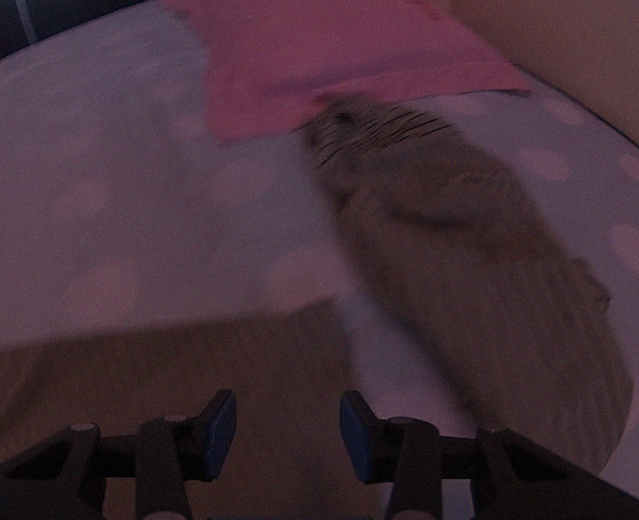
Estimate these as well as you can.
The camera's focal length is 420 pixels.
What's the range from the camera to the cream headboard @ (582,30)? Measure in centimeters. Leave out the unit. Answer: 52.4
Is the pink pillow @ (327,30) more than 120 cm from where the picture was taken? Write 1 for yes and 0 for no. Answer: 0
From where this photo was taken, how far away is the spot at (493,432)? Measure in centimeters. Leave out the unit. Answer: 8.4
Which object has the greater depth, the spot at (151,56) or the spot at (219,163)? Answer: spot at (151,56)
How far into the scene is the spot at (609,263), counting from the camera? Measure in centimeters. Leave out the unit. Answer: 35.0
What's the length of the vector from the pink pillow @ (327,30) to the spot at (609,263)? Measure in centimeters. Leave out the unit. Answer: 45.4
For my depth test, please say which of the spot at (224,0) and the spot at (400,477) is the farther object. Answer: spot at (224,0)
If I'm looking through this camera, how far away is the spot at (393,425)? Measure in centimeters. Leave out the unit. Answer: 9.2
